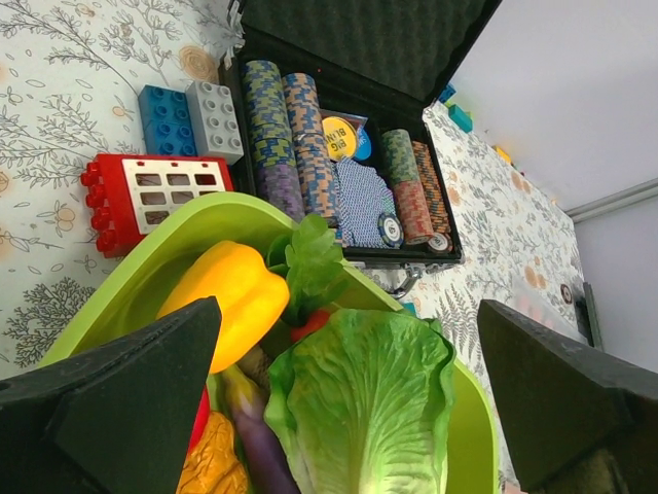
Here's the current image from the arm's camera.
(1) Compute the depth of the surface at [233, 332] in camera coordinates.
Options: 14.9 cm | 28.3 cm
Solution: 28.3 cm
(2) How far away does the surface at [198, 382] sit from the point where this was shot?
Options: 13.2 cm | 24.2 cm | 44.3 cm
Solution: 13.2 cm
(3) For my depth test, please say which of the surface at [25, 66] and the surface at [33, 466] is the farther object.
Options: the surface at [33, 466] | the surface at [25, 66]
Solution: the surface at [25, 66]
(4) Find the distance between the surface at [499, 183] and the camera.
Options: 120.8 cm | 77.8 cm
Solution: 77.8 cm
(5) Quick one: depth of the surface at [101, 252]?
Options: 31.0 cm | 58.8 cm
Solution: 31.0 cm
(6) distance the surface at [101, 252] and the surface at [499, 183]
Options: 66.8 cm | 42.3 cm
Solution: 66.8 cm
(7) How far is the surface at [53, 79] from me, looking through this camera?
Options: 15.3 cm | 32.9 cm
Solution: 32.9 cm
